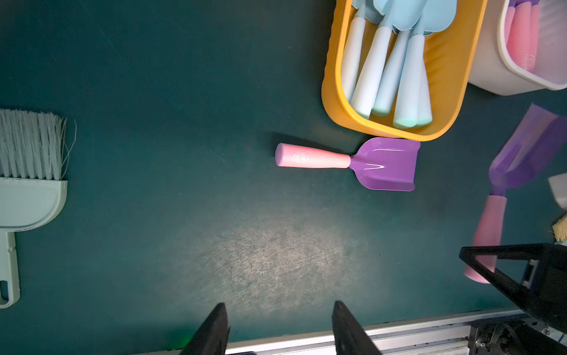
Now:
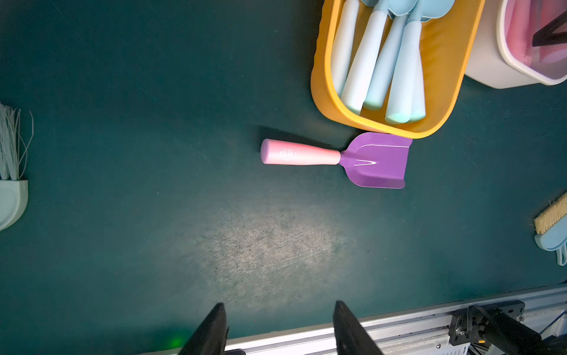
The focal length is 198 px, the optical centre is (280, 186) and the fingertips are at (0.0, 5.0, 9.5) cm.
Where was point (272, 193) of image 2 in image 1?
[285, 195]
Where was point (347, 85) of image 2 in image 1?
[355, 93]
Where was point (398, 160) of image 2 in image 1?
[407, 163]
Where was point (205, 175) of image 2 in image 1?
[223, 178]
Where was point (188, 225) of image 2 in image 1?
[206, 225]
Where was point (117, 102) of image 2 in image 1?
[148, 111]
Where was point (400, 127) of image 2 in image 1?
[408, 131]
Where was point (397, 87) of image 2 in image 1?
[403, 95]
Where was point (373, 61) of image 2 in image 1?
[379, 72]
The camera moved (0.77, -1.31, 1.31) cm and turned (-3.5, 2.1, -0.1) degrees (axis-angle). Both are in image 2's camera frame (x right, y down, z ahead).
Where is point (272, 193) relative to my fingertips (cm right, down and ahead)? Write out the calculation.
Match in image 1: (285, 195)
Lens distortion: small
Without the rotation = (285, 195) rotated by (3.5, -2.1, 0.1) degrees = (278, 183)
Shift in y = 183 - 193 = -10 px
Pixels from centre = 183 - 186 = -3 px
Depth = (focal length * move down - pixels from centre * move ahead) / shift = (198 * (-1.31) - (-3) * 1.31) / (-10) = (-259.38 - (-3.93)) / (-10) = -255.45 / (-10) = 25.5 cm
Right of the camera = (x - centre x) * depth / focal length = (272 - 280) * 25.5 / 198 = -1.0 cm
Down from the camera = (y - centre y) * depth / focal length = (193 - 186) * 25.5 / 198 = 0.9 cm
Offset = (right, down, depth) - fingertips = (-1.0, 0.9, 25.5) - (0.0, 5.0, 9.5) = (-1.0, -4.1, 16.0) cm
Between the fingers? no
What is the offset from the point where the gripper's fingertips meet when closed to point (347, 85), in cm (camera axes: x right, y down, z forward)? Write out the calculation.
Match in image 1: (355, 93)
Lens distortion: small
Without the rotation = (355, 93) rotated by (3.5, -2.1, 0.1) degrees = (349, 79)
Shift in y = 79 - 85 = -6 px, too small to triangulate
Estimated depth ~ 22.5 cm
Right of the camera ~ 7.5 cm
Down from the camera ~ -10.8 cm
Offset = (right, down, depth) - fingertips = (7.5, -10.8, 22.5) - (0.0, 5.0, 9.5) = (7.5, -15.8, 13.0) cm
Between the fingers? no
